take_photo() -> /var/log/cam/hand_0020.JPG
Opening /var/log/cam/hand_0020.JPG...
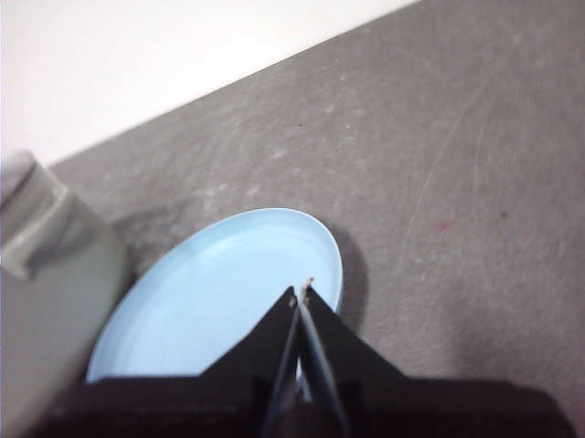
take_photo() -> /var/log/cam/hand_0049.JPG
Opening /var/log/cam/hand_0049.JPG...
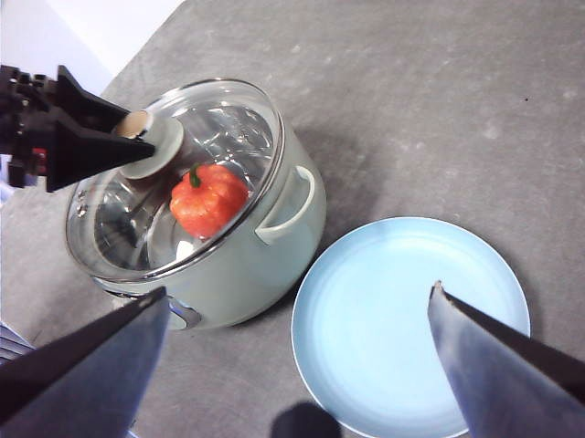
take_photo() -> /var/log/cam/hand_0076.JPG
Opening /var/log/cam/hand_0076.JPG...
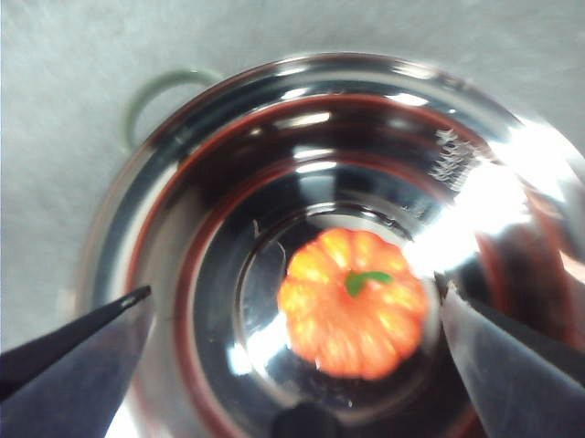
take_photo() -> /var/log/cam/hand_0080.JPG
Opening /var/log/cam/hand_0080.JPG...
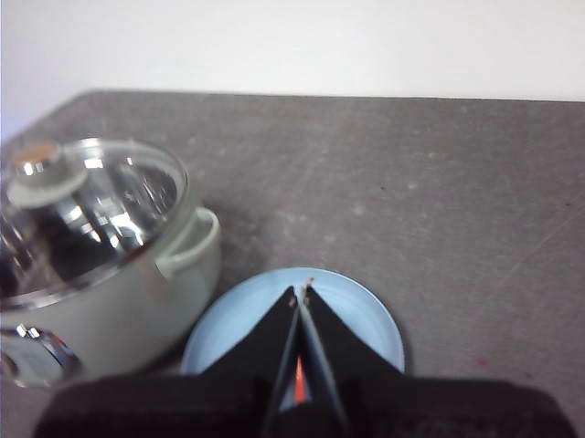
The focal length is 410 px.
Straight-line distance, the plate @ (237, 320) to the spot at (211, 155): 351 mm.
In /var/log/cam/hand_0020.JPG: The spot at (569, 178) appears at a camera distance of 263 mm.
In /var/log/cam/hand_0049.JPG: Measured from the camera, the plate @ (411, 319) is 369 mm away.
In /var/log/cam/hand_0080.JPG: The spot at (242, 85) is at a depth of 860 mm.
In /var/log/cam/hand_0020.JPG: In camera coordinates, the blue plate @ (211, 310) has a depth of 319 mm.
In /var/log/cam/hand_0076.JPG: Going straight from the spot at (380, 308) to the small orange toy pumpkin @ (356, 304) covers 12 mm.
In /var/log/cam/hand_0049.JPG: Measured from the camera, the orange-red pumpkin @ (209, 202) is 405 mm away.
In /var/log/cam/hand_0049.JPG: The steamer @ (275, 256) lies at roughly 367 mm from the camera.
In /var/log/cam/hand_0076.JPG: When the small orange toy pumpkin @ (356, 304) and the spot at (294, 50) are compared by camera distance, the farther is the spot at (294, 50).
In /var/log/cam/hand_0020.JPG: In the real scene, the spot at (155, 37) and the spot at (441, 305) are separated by 689 mm, point to point.
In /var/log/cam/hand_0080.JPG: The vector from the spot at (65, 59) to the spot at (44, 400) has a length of 840 mm.
